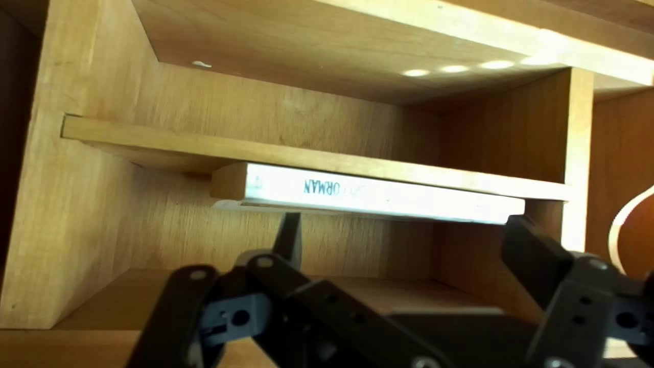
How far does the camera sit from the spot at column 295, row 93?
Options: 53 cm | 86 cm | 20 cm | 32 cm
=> 32 cm
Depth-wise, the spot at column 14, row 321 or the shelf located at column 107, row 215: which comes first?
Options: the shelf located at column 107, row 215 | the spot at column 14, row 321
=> the spot at column 14, row 321
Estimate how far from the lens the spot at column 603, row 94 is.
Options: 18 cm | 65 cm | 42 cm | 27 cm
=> 27 cm
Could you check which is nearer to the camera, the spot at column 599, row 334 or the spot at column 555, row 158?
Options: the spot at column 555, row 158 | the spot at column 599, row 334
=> the spot at column 599, row 334
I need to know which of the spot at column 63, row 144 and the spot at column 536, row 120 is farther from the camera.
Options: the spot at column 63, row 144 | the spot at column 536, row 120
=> the spot at column 536, row 120
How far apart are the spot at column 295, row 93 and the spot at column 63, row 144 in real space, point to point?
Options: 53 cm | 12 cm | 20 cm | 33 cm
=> 20 cm
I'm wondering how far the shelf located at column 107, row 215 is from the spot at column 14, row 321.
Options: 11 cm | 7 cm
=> 7 cm
